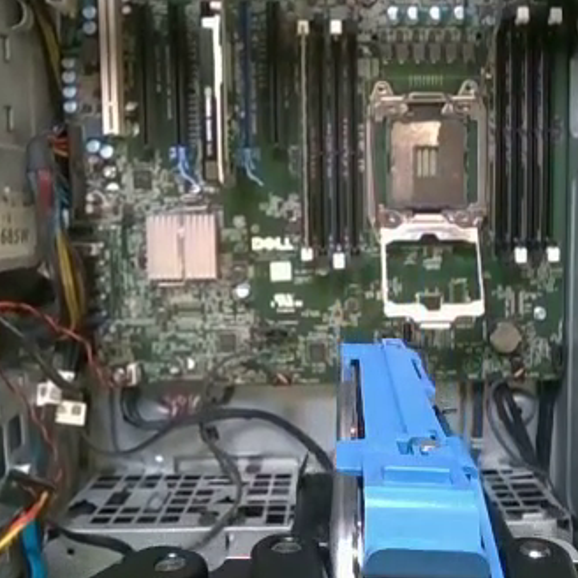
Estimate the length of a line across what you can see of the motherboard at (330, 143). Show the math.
True span ≈ 31.2 cm
Opposite edges: (76, 147), (563, 140)
Span in the image = √((563 - 76)² + (147 - 140)²) = 487 px
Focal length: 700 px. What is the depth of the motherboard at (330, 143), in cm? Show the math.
Depth = focal length × true span / span in the image = 700 × 31.2 / 487 = 44.8 cm
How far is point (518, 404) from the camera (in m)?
0.485
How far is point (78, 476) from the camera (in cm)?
44.8
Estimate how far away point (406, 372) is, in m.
0.176
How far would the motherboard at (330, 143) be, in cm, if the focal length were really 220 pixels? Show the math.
Depth = focal length × true span / span in the image = 220 × 31.2 / 487 = 14.1 cm
